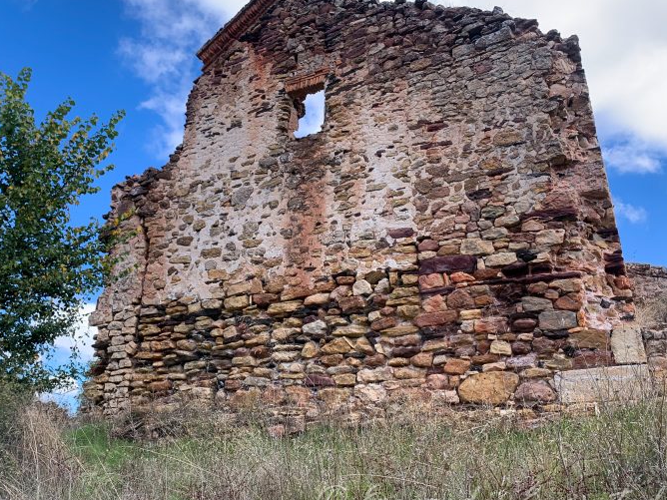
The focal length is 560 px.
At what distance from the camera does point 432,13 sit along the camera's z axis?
292 inches

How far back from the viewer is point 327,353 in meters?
6.58

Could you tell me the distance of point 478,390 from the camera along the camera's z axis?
224 inches

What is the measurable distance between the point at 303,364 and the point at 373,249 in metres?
1.62

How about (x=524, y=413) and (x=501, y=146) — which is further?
(x=501, y=146)

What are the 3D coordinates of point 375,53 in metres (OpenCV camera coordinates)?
(0.58, -2.71, 7.65)

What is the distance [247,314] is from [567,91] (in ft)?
15.4

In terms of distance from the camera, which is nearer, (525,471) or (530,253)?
(525,471)

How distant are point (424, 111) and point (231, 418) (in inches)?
173

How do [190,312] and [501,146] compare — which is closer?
[501,146]

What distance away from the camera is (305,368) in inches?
262

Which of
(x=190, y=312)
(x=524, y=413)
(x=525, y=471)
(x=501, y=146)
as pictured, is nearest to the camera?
(x=525, y=471)

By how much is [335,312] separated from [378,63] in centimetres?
346

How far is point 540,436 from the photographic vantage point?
4.24 meters

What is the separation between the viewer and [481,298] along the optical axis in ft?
19.6

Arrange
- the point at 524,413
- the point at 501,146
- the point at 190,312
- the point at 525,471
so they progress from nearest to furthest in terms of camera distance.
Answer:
1. the point at 525,471
2. the point at 524,413
3. the point at 501,146
4. the point at 190,312

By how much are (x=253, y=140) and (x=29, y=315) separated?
390cm

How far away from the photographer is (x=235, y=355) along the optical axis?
7.13m

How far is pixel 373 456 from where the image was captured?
371cm

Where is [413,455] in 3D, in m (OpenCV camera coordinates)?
(0.51, 1.31, 3.63)

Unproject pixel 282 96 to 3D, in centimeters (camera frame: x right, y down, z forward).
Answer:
(-77, -229, 825)

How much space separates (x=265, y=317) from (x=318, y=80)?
351 centimetres

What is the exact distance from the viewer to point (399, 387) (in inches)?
238
